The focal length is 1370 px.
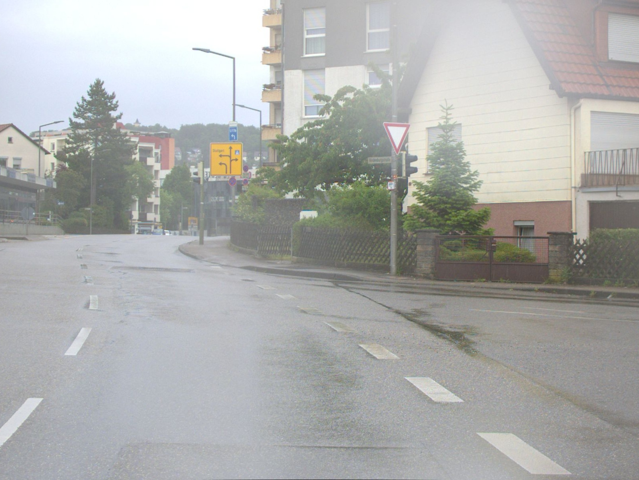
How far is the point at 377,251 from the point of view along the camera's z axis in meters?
33.0

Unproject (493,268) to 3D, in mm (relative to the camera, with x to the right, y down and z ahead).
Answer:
(3823, 619, 30180)

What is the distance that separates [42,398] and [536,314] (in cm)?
1092

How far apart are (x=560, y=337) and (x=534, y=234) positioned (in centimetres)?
1810

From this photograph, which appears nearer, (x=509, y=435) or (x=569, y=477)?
(x=569, y=477)

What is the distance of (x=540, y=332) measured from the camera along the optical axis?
17655 millimetres

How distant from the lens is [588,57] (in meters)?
33.3

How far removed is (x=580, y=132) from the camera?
32.7 metres

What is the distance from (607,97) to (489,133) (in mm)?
4106

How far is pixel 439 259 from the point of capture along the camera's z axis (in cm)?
3113

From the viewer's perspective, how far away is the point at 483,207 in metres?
32.3

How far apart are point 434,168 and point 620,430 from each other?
28490 millimetres

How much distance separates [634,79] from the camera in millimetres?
33498

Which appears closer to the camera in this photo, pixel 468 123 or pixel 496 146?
pixel 468 123

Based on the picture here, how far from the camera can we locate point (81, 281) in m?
25.8

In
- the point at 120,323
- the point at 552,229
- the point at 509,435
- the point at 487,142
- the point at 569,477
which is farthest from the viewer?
the point at 487,142

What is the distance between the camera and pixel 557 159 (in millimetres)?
33467

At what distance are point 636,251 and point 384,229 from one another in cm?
892

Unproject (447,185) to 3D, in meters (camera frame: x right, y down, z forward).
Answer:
(3.00, -1.26, 32.00)

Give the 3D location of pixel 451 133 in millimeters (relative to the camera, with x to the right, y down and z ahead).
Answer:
(3642, -2898, 37699)

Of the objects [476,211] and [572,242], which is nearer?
[572,242]

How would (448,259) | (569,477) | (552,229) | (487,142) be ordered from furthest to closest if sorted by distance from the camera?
(487,142) → (552,229) → (448,259) → (569,477)

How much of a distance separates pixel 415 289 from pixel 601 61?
385 inches
